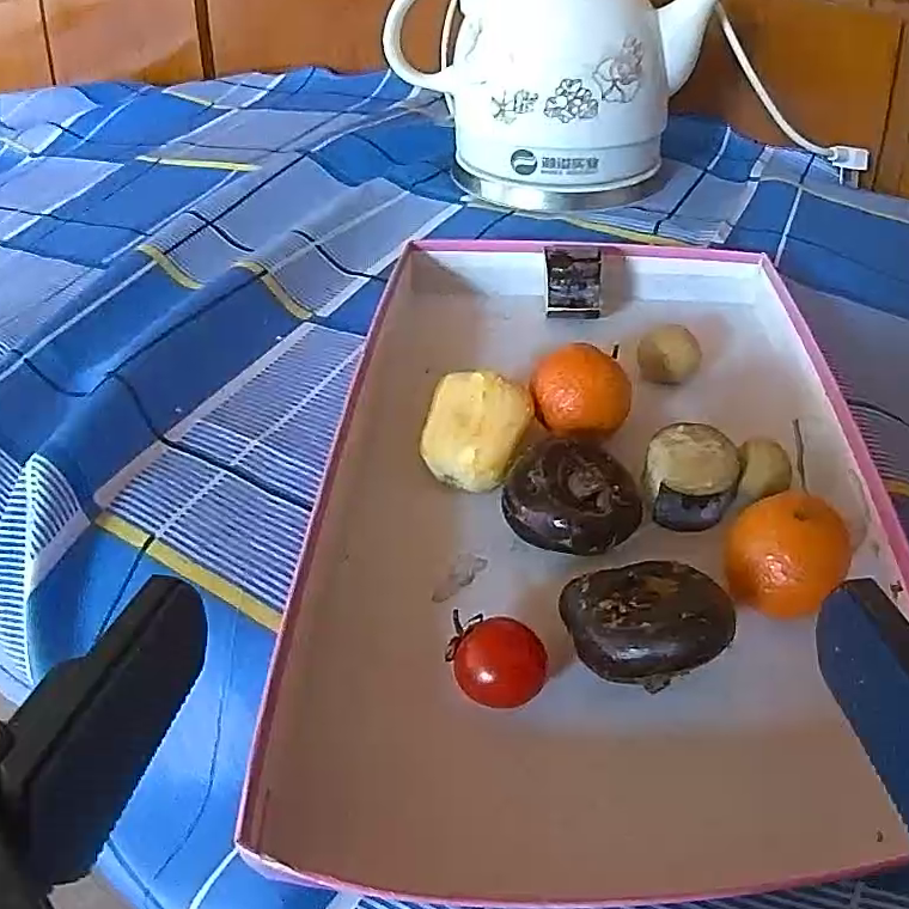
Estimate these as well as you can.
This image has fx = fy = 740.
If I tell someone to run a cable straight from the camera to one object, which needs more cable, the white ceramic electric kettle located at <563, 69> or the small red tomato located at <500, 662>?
the white ceramic electric kettle
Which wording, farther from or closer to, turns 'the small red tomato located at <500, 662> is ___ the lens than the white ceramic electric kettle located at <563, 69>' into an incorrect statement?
farther from
